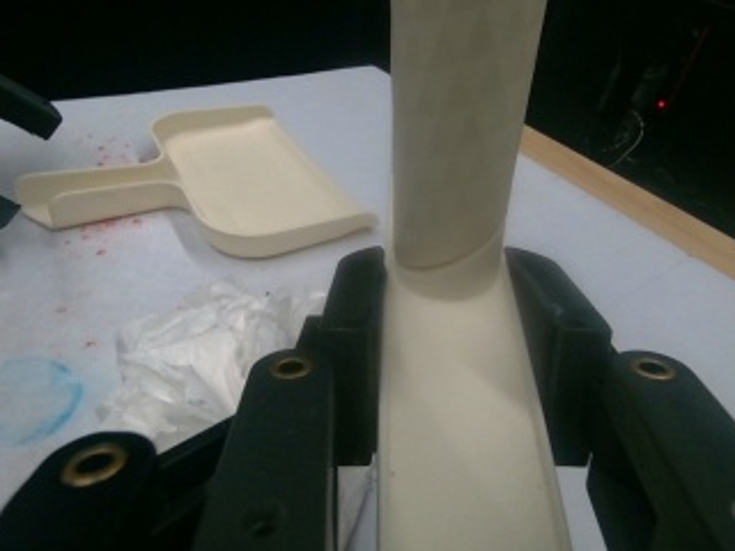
Is the surface at x=534, y=418 less than 50 millimeters out from the lens?

No

Which is farther out, the surface at x=336, y=230 or the brush handle at x=458, y=379?

The surface at x=336, y=230

What's the distance from my viewpoint to the surface at x=60, y=246? Roughly is fine.

Roughly 285 millimeters

Camera distance of the surface at x=178, y=508? Roughly is fine.

Roughly 65 millimeters

The surface at x=125, y=122 — depth? Roughly is fine.

Roughly 405 millimeters

From the camera, how far is the surface at x=83, y=274? Roughly is fine.

Roughly 270 millimeters

how far away is the surface at x=669, y=405 from the camera in this shot
Roughly is fine.

Roughly 62 millimeters

Please determine how far apart the surface at x=178, y=508 and the brush handle at x=458, y=379 are. Roughly is fine.

Roughly 45 millimeters

